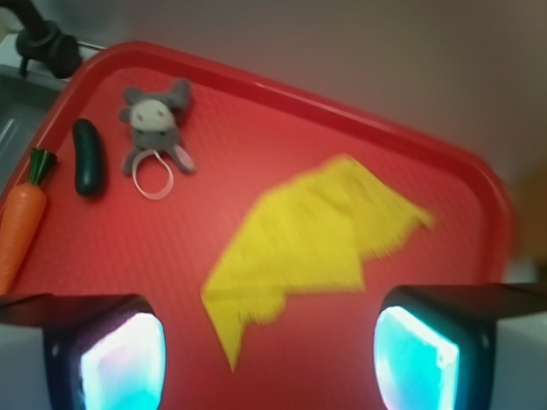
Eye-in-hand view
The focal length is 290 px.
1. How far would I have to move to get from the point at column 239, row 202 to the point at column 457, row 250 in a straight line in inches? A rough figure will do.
7 inches
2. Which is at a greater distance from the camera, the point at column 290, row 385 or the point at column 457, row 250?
the point at column 457, row 250
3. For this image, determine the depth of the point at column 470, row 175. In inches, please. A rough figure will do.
10 inches
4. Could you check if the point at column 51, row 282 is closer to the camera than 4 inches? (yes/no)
no
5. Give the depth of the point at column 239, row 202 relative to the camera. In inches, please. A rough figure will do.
9 inches
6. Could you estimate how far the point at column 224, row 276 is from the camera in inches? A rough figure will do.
9 inches
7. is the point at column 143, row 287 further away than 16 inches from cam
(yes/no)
no
